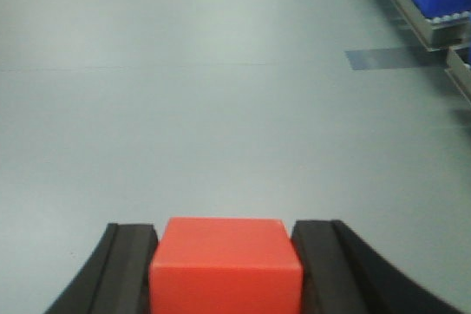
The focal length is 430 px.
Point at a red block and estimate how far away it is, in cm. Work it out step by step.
Pixel: (226, 275)
Opposite edges: (150, 287), (301, 287)
Size in the image = 301 - 150 = 151 px
Real size: about 3.3 cm
Depth = focal length * real size / size in the image = 430 * 3.3 / 151 = 9.4 cm
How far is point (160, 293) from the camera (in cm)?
9.4
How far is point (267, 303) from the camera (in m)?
0.10
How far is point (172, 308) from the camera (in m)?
0.10
